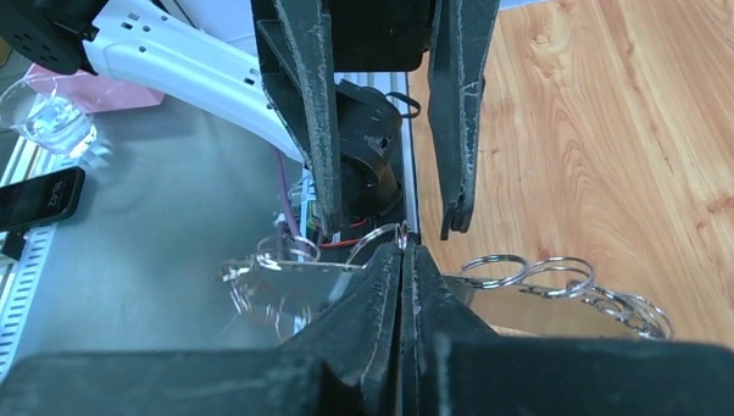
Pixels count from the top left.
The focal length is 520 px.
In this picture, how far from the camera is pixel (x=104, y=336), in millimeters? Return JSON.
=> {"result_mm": 588}
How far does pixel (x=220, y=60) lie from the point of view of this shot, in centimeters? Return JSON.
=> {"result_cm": 43.6}
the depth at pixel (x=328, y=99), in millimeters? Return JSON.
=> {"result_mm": 141}
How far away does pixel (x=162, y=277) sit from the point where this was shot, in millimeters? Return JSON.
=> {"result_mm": 603}
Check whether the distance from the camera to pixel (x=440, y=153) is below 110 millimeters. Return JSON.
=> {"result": false}
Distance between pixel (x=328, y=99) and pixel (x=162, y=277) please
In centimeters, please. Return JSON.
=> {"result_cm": 52.1}
